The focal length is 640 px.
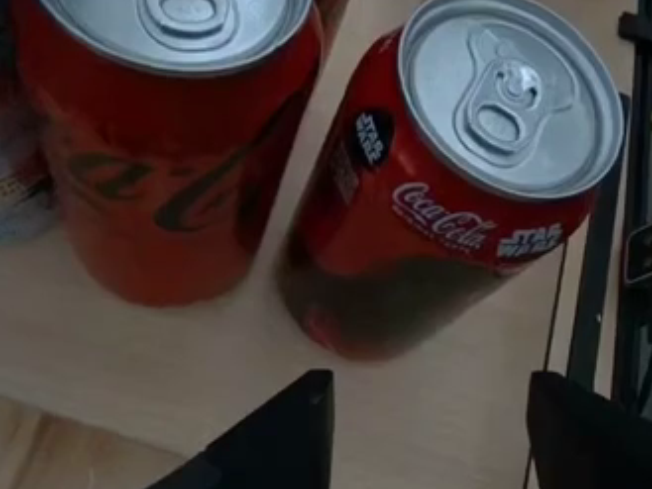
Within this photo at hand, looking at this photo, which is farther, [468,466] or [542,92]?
[468,466]

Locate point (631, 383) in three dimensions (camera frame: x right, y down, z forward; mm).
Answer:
(213, 96, 426)

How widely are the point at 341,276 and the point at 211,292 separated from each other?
6.1 centimetres

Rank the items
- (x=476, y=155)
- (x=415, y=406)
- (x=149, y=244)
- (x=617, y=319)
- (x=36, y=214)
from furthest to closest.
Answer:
(x=617, y=319) → (x=415, y=406) → (x=36, y=214) → (x=149, y=244) → (x=476, y=155)

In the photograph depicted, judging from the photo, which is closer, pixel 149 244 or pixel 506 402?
pixel 149 244

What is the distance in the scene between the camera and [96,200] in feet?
0.529

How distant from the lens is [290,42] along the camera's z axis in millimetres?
130

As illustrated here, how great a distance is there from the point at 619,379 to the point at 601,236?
21.0cm

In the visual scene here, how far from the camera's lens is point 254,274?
24.0 cm

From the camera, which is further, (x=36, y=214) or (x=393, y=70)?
(x=36, y=214)

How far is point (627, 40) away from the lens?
0.565m

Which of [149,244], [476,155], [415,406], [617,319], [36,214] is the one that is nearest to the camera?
[476,155]

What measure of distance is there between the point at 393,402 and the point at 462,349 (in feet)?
0.122

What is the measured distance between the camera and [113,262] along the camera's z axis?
0.195 meters

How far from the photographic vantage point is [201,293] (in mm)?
220

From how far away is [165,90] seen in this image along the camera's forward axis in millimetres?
125

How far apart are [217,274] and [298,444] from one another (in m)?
0.136

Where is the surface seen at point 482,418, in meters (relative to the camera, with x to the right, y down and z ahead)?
(0.060, 0.066, 0.237)

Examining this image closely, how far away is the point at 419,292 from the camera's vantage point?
0.543ft

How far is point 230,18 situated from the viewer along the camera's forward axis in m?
0.129

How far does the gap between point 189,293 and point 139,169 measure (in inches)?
3.21

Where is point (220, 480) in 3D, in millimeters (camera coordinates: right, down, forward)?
(-11, 25, 66)

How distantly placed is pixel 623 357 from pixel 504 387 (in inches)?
9.21
